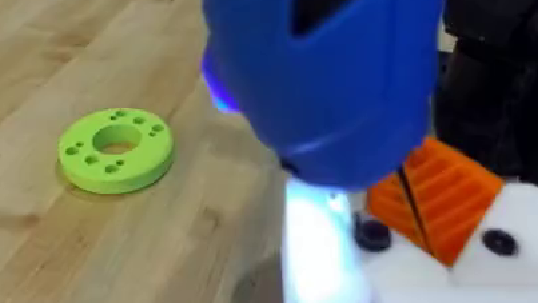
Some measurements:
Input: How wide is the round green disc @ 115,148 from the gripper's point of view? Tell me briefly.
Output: 0.086m, roughly.
